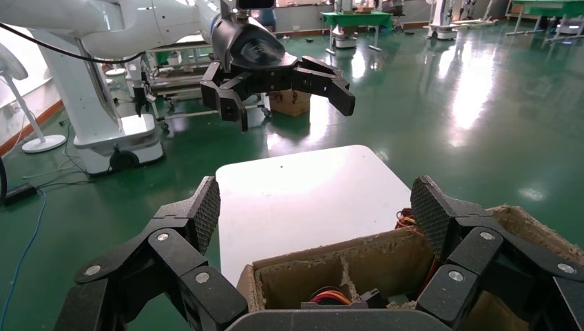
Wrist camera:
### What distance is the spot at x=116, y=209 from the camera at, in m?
Roughly 1.85 m.

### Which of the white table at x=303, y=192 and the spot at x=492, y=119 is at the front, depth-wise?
Should be the white table at x=303, y=192.

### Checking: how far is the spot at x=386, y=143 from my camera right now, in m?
Approximately 2.40 m.

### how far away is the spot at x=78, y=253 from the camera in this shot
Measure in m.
The spot at x=78, y=253 sits about 1.56 m away.

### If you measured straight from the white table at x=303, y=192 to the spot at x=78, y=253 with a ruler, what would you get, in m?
It's about 1.37 m.

